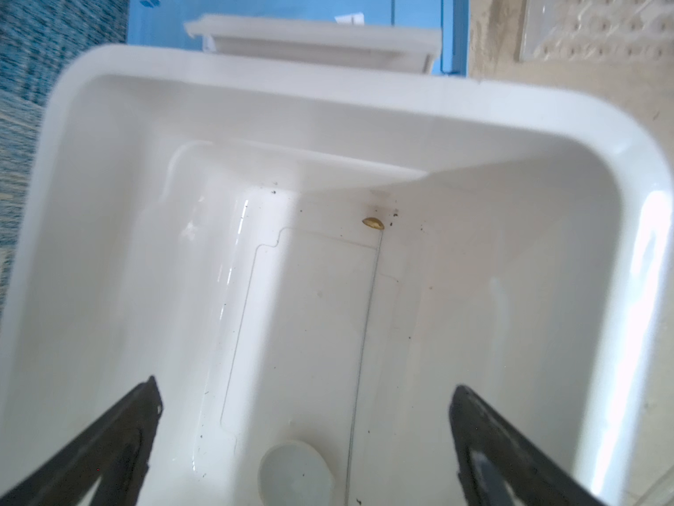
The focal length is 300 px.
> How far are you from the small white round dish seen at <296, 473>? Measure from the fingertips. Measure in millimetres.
218 millimetres
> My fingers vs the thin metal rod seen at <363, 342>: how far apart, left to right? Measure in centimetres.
5.5 centimetres right
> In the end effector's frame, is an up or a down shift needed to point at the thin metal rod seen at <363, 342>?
down
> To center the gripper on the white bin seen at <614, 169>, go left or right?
right
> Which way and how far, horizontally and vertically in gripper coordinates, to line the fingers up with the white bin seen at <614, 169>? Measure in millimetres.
92 millimetres right, then 64 millimetres up
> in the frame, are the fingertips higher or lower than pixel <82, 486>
higher
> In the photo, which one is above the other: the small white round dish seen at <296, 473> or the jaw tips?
the jaw tips
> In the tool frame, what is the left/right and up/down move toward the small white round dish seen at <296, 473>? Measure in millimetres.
5 millimetres left, then 202 millimetres down
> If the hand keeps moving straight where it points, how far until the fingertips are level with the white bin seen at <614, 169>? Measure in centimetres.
2.3 centimetres
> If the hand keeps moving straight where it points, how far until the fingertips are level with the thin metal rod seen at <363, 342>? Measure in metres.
0.132 metres
